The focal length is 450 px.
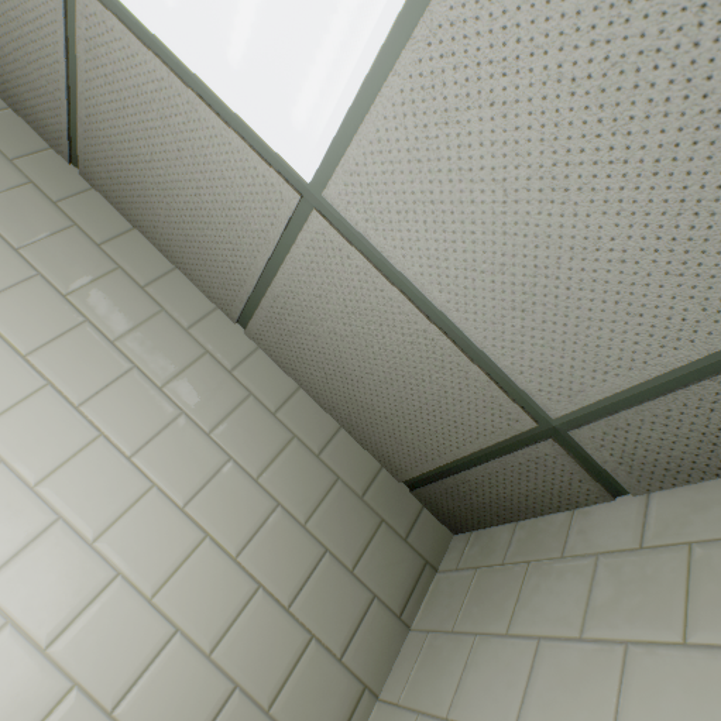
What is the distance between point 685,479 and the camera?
4.12 feet

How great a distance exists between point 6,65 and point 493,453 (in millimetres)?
2406

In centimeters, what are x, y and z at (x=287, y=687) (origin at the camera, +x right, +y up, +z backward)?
(-24, -105, -145)

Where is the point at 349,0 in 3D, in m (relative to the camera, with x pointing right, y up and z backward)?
(-0.03, 0.79, -0.97)

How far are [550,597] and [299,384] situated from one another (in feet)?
3.84

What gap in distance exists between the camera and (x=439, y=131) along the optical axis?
1.04 m

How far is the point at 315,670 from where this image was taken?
59.6 inches

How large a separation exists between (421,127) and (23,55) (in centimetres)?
165

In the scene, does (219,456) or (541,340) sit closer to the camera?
(541,340)

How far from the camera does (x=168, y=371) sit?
5.61ft

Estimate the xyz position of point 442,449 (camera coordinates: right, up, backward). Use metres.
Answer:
(0.30, -0.33, -1.71)

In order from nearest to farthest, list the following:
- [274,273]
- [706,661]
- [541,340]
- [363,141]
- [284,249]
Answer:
[706,661], [363,141], [541,340], [284,249], [274,273]

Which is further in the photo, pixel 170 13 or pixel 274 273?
pixel 274 273

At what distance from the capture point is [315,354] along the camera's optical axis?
177 cm

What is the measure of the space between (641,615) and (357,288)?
3.65 ft

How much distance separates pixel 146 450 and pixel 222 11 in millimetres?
1343

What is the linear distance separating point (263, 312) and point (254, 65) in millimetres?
860

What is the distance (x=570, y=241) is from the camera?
1040 millimetres

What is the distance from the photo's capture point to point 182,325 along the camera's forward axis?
1.82m

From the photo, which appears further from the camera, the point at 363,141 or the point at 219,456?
the point at 219,456

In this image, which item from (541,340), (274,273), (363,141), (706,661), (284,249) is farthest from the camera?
(274,273)

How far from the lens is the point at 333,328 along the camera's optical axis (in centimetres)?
162

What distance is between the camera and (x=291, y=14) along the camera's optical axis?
41.3 inches
